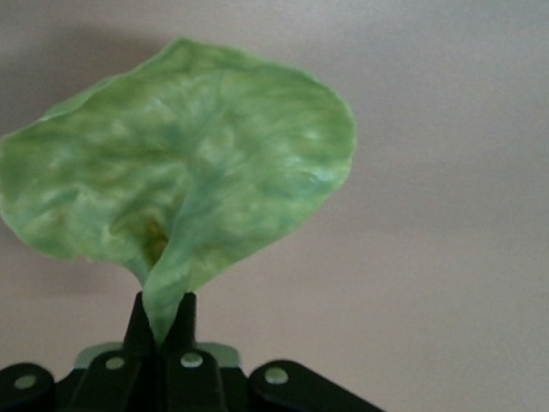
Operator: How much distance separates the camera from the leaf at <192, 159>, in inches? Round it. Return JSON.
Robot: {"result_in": 6}
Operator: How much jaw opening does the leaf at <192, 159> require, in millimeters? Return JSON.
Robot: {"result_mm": 87}
